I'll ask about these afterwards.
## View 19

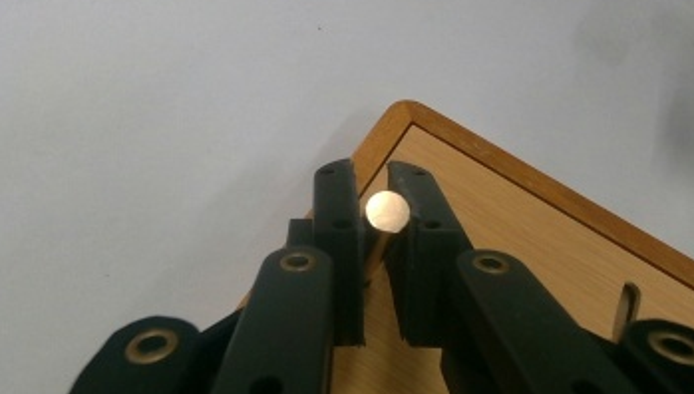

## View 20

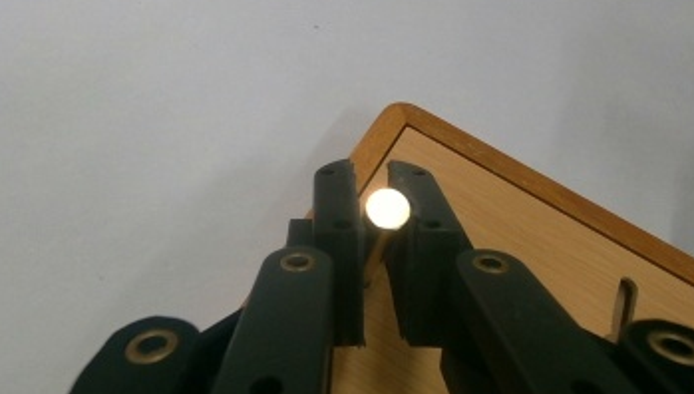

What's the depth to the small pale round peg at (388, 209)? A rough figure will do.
9 centimeters.
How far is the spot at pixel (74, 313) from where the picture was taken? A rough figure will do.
The depth is 11 centimeters.
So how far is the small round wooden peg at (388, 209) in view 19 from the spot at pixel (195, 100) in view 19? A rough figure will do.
Somewhere around 9 centimeters.
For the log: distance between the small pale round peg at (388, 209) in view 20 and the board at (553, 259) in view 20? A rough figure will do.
Looks like 6 centimeters.
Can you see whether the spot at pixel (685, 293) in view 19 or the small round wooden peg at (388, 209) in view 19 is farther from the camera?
The spot at pixel (685, 293) in view 19 is deeper.
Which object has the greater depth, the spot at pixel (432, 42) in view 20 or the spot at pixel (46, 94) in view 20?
Farther: the spot at pixel (432, 42) in view 20
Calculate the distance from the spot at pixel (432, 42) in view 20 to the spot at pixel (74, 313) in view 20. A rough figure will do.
About 17 centimeters apart.
